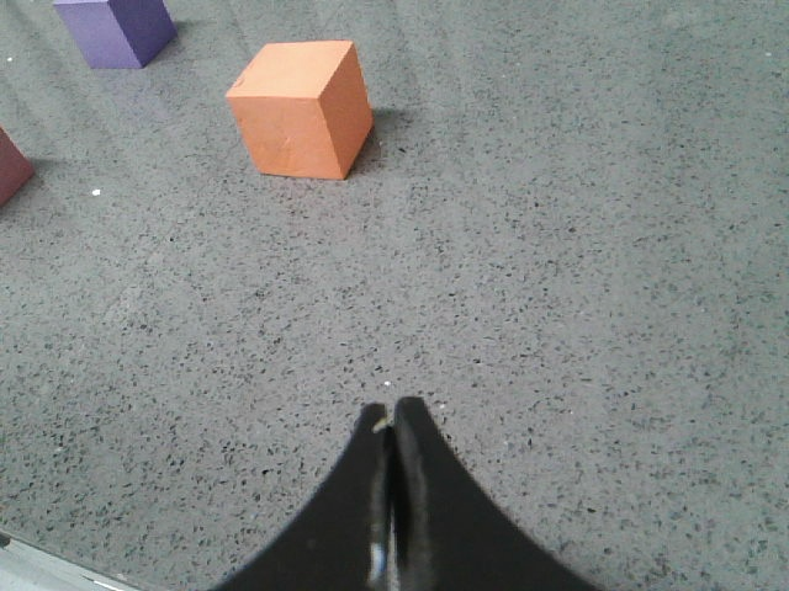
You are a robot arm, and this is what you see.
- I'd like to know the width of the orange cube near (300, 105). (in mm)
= 89
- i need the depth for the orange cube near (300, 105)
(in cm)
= 34.3
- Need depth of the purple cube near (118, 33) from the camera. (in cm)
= 51.2
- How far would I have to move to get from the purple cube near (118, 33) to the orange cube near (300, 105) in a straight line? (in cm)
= 26.6
